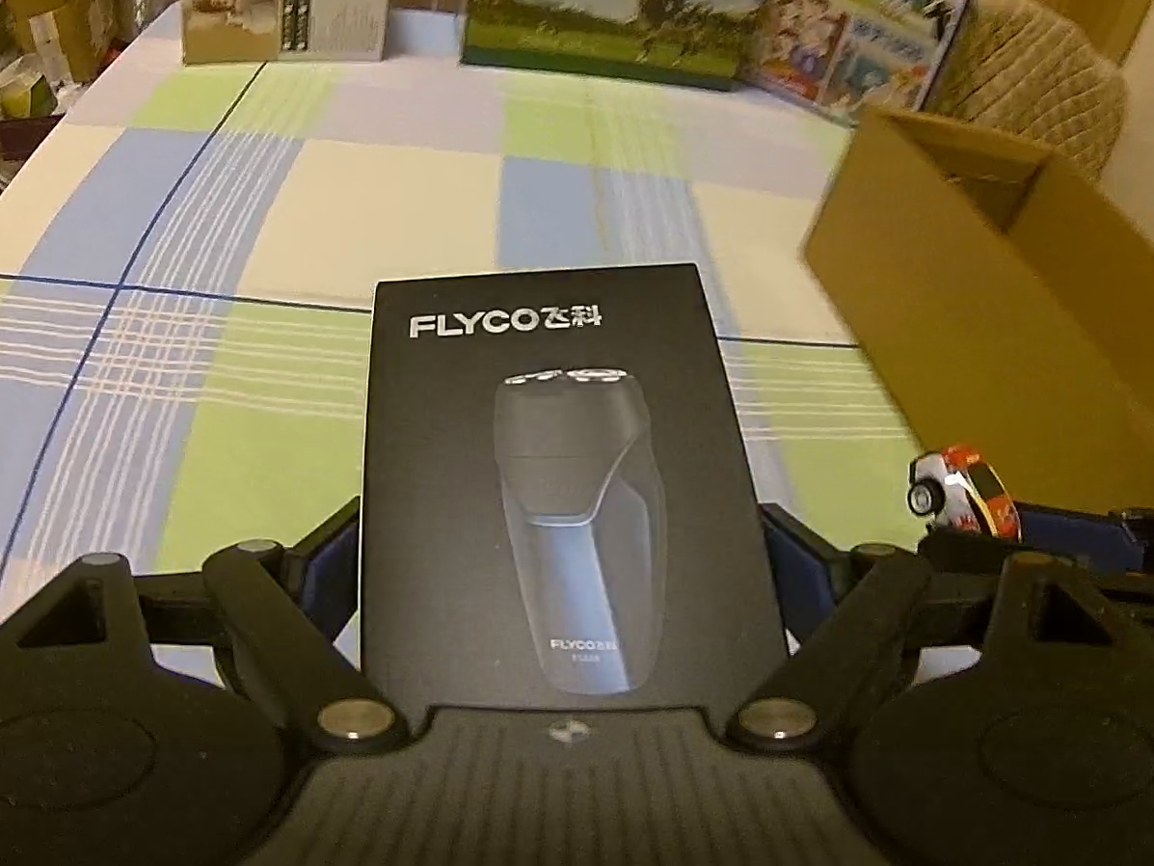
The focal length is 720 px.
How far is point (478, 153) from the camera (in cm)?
51.1
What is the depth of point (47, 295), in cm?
33.0
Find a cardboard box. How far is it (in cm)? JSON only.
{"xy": [1017, 315], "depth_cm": 30.7}
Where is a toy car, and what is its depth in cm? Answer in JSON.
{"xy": [952, 490], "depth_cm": 19.0}
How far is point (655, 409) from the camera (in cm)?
14.3
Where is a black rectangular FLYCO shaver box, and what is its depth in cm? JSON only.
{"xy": [562, 537], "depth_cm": 12.8}
